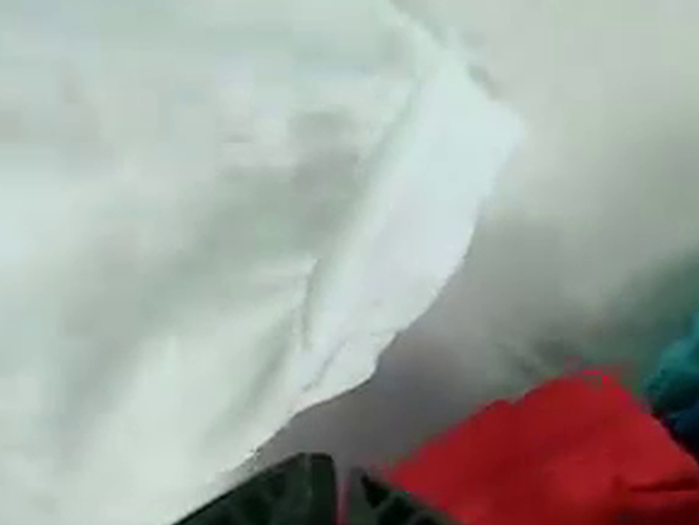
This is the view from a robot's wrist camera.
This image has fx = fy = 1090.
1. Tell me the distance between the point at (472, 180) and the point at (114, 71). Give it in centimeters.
I'd say 7.5 cm.
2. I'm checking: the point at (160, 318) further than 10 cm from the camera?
Yes.
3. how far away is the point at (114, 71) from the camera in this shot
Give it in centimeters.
I'd estimate 22.1 cm.
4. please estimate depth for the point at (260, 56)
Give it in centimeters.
Its depth is about 22.1 cm.
